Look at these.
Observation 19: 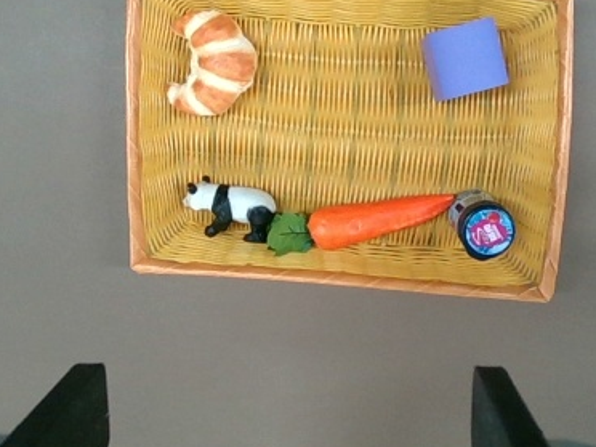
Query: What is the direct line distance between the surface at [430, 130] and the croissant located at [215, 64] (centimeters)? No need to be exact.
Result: Just about 22 cm.
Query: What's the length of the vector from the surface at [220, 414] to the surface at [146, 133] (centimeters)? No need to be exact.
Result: ~31 cm
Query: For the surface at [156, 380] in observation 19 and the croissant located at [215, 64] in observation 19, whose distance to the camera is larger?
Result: I think the surface at [156, 380] in observation 19.
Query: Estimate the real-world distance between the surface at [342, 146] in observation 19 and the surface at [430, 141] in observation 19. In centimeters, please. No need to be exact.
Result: Just about 9 cm.
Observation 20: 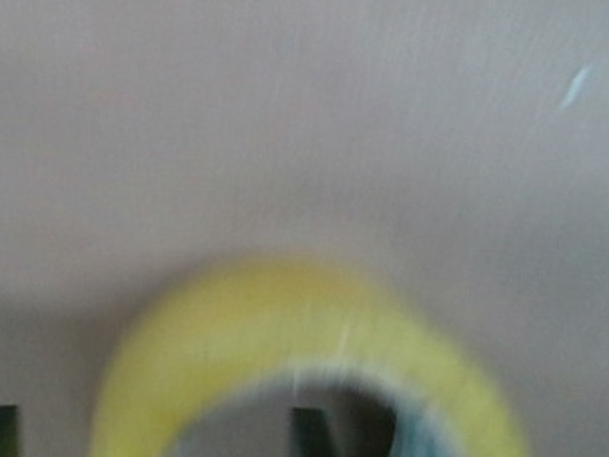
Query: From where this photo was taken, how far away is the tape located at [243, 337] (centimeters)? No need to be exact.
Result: Estimated at 19 cm.
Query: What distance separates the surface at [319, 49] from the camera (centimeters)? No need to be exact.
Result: Somewhere near 21 cm.
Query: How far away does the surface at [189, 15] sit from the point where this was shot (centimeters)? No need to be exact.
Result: Its depth is about 20 cm.
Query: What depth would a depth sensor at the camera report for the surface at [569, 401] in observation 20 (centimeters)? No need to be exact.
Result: The depth is 25 cm.
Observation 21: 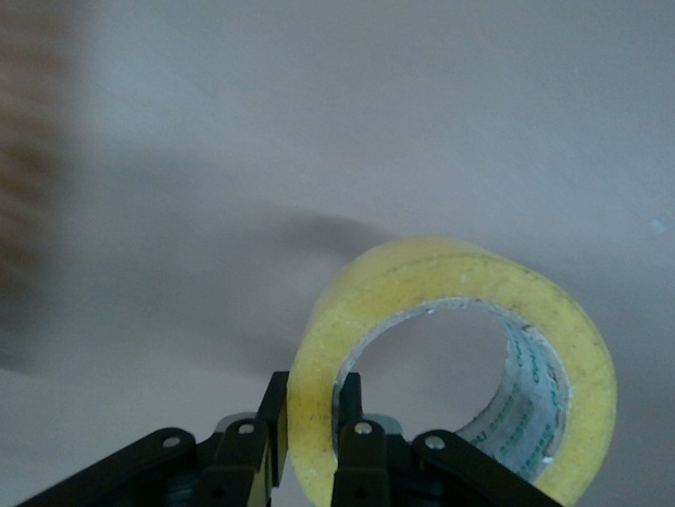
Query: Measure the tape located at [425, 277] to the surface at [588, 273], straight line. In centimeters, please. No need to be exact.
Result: They're about 20 cm apart.
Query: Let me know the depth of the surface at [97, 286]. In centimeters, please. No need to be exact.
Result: I'd estimate 28 cm.
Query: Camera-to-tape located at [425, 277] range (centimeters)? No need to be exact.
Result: That's 13 cm.
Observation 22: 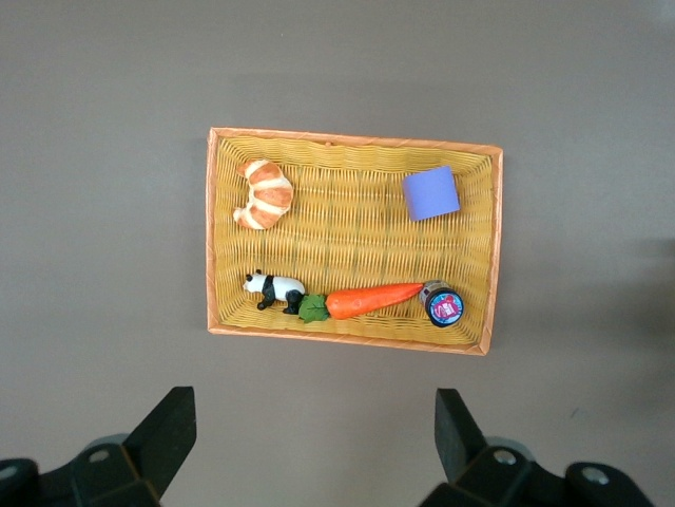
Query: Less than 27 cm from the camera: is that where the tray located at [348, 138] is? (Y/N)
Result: N
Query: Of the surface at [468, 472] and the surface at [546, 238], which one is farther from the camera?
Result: The surface at [546, 238] is further away.
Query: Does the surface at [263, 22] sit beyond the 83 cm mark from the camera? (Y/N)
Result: N
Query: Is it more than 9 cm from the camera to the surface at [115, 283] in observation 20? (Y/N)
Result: Y
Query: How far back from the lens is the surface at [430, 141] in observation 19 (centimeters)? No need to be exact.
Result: Estimated at 60 cm.
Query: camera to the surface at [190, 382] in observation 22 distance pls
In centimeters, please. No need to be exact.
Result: 64 cm, roughly.
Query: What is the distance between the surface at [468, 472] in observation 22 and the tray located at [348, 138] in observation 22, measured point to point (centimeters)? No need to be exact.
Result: roughly 49 cm
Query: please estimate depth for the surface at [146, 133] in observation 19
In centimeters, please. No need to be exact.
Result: 58 cm or so.
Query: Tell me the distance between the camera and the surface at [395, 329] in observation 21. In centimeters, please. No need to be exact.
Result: Depth: 28 cm.
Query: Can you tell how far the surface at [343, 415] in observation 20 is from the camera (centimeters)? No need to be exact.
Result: Close to 23 cm.
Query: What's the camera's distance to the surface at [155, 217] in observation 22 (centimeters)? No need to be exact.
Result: Its depth is about 62 cm.
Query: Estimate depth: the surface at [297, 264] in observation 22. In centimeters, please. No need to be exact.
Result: Estimated at 62 cm.
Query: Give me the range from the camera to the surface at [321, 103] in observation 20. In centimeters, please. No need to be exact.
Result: Somewhere near 22 cm.
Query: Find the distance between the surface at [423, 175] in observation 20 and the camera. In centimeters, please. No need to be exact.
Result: I'd say 23 cm.
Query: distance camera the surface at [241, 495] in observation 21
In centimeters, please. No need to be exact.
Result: I'd say 8 cm.
